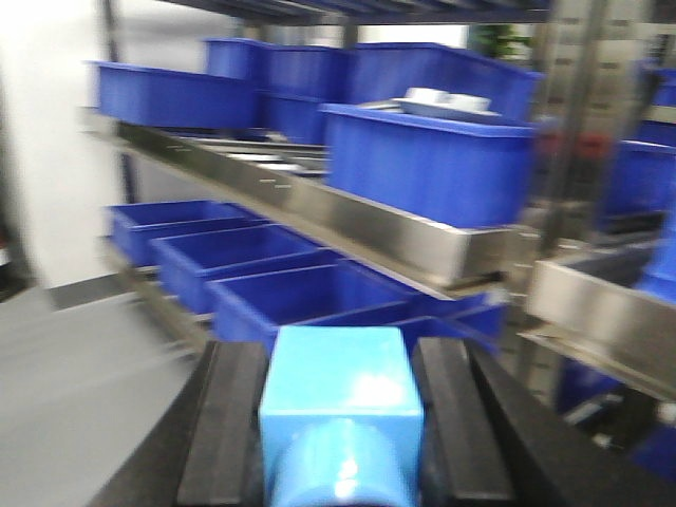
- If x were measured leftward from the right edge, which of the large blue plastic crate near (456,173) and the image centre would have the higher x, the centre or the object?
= the centre
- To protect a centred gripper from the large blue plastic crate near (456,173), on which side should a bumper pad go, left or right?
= right
